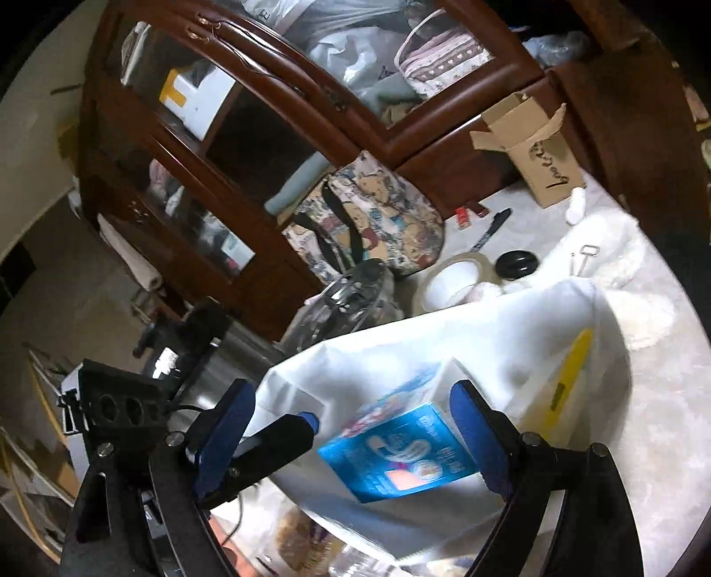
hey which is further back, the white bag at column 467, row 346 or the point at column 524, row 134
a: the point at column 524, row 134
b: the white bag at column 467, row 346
a
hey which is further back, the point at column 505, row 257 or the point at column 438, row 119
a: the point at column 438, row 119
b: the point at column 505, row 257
a
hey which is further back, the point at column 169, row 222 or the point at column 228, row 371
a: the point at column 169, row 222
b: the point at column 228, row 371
a
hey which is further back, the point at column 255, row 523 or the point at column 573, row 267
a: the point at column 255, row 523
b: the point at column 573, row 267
a
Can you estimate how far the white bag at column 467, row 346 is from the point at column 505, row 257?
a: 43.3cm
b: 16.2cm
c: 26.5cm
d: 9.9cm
b
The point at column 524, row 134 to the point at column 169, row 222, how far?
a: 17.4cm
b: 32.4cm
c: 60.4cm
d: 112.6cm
d
